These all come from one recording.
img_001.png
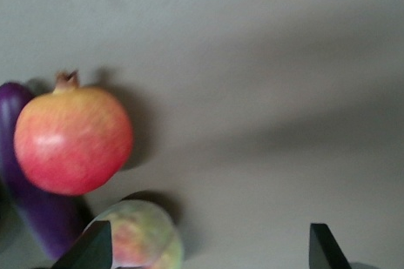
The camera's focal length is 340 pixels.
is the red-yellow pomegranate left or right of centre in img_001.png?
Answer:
left
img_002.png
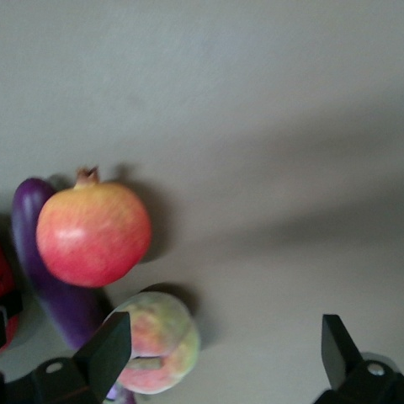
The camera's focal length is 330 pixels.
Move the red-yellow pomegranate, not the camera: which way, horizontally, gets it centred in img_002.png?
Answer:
right
